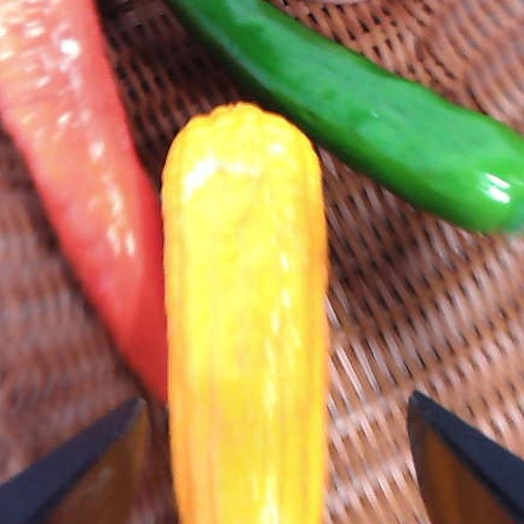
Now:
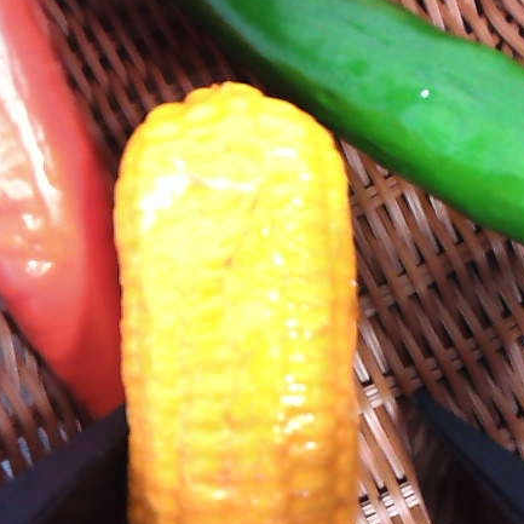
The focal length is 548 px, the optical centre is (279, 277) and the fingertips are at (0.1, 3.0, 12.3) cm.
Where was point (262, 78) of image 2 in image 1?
[261, 101]
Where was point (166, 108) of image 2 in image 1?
[198, 119]
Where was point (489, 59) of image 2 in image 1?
[417, 91]
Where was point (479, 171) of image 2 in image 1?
[411, 167]
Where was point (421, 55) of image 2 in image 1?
[372, 88]
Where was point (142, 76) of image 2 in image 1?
[173, 98]
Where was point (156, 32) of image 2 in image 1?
[184, 66]
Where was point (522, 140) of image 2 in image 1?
[438, 147]
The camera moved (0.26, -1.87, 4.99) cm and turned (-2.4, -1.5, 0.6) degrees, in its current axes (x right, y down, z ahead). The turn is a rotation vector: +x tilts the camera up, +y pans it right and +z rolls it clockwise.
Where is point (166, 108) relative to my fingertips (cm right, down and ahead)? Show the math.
Match in image 1: (198, 119)
Lens distortion: small
Corrected for the turn = (198, 119) rotated by (2.4, 1.5, -0.6) degrees = (210, 95)
Parallax in x = 210 - 166 = 44 px
Pixels from centre = 210 - 279 = -69 px
Depth = (focal length · move right - pixels from centre · move ahead) / parallax = (548 · 0.26 - (-69) · 4.99) / 44 = (142.48 - (-344.31)) / 44 = 486.79 / 44 = 11.1 cm
Right of the camera = (x - centre x) · depth / focal length = (166 - 279) · 11.1 / 548 = -2.3 cm
Down from the camera = (y - centre y) · depth / focal length = (108 - 277) · 11.1 / 548 = -3.4 cm
Offset = (right, down, depth) - fingertips = (-2.3, -3.4, 11.1) - (0.1, 3.0, 12.3) = (-2.4, -6.4, -1.2) cm
Between the fingers? no
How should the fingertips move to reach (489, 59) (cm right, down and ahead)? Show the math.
Match in image 1: (417, 91)
Lens distortion: small
Corrected for the turn = (417, 91) rotated by (2.4, 1.5, -0.6) degrees = (432, 62)
Parallax in x = 432 - 489 = -57 px
Pixels from centre = 432 - 279 = 153 px
Depth = (focal length · move right - pixels from centre · move ahead) / parallax = (548 · 0.26 - 153 · 4.99) / (-57) = (142.48 - 763.47) / (-57) = -620.99 / (-57) = 10.9 cm
Right of the camera = (x - centre x) · depth / focal length = (489 - 279) · 10.9 / 548 = 4.2 cm
Down from the camera = (y - centre y) · depth / focal length = (59 - 277) · 10.9 / 548 = -4.3 cm
Offset = (right, down, depth) - fingertips = (4.2, -4.3, 10.9) - (0.1, 3.0, 12.3) = (4.1, -7.3, -1.4) cm
Between the fingers? no
